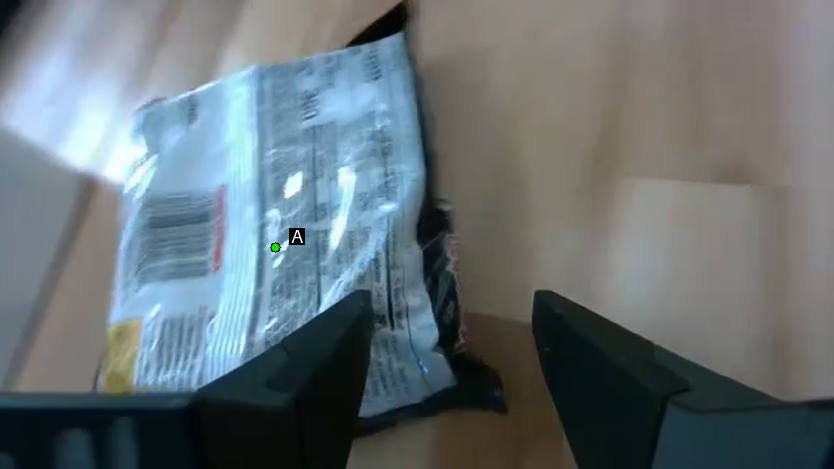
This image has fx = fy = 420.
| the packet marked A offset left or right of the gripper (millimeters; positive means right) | -51 |
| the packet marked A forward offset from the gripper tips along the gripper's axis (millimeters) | 14 |
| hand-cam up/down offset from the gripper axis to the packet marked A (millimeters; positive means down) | -12 |
